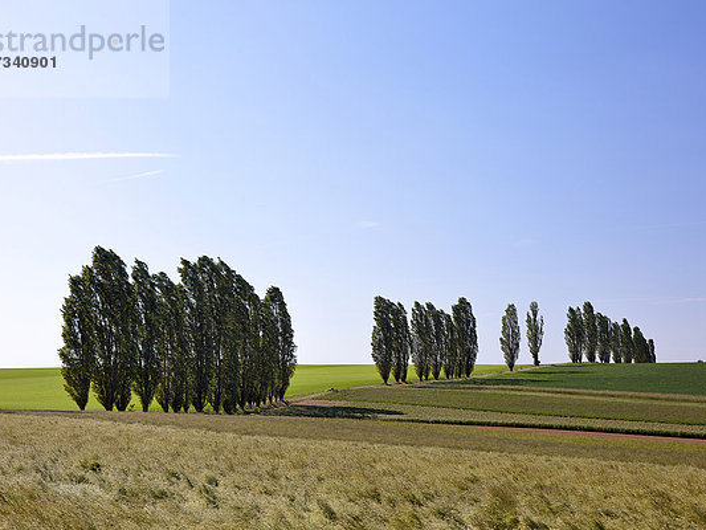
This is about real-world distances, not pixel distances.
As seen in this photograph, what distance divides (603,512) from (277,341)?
6443cm

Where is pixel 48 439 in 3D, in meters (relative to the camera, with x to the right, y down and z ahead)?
(-11.49, 6.58, 22.34)

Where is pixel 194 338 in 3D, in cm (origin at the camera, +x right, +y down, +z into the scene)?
(-1648, 765, 6107)

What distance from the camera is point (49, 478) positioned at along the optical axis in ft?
50.0

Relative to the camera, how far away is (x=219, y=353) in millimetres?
62575

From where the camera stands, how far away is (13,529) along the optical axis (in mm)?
9911

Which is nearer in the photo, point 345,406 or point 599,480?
point 599,480

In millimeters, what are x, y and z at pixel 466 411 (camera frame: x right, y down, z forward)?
(11308, 14539, 57742)

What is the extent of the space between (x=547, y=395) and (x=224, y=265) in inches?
1642

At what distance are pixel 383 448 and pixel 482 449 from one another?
5901mm

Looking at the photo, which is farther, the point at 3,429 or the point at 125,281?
the point at 125,281

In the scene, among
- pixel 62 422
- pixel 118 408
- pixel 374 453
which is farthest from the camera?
pixel 118 408

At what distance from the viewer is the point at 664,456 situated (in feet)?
87.4

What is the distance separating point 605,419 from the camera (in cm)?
5017

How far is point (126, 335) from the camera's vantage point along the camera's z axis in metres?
56.0

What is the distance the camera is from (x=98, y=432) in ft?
81.9

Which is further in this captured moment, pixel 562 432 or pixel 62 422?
pixel 562 432

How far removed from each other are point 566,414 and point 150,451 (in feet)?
140

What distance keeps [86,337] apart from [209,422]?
1020 inches

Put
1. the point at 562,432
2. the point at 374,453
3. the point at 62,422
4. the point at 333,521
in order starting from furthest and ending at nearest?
the point at 562,432, the point at 62,422, the point at 374,453, the point at 333,521

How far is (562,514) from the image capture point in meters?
12.5

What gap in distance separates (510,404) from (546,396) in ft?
32.3

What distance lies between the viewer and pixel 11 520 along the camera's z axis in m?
10.4
